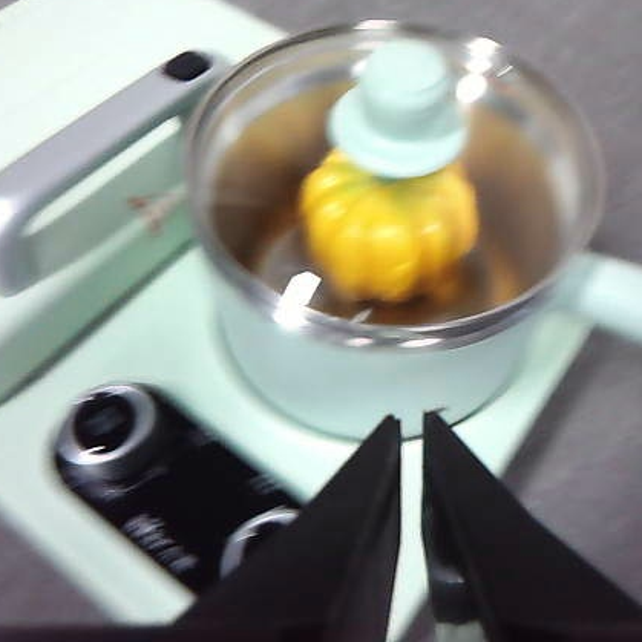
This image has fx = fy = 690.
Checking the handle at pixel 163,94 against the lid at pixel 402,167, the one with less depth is the lid.
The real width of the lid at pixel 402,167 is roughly 0.15m.
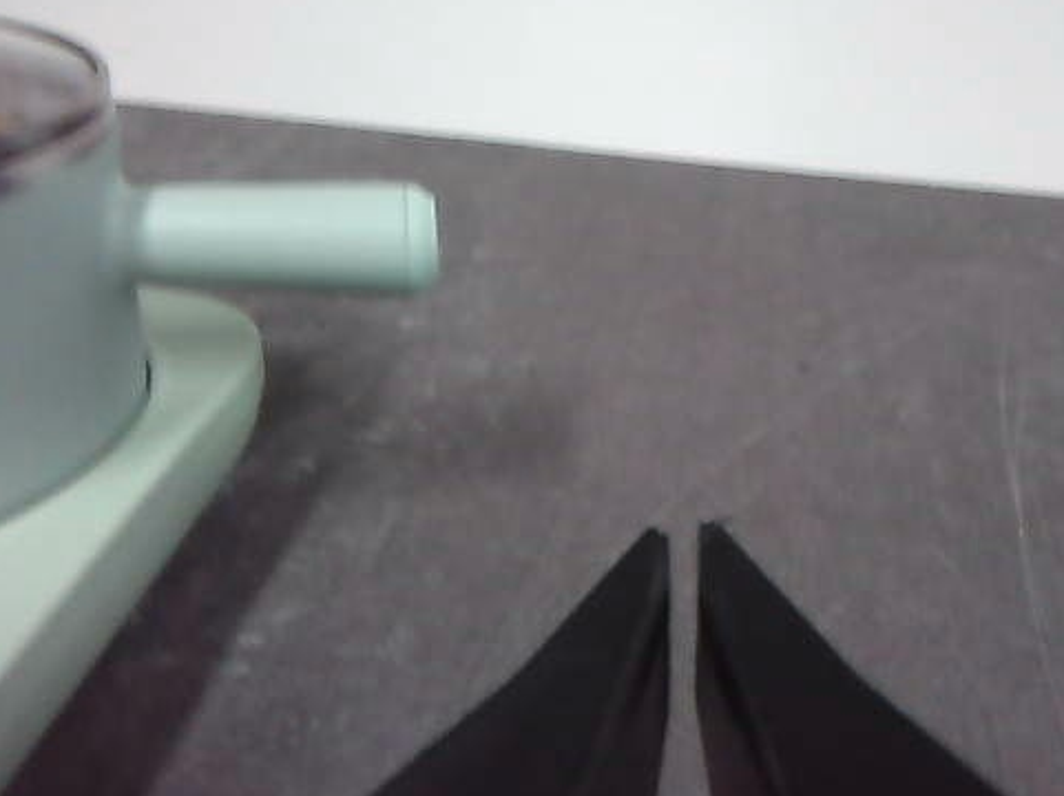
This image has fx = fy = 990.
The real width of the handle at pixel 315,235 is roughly 0.03m.
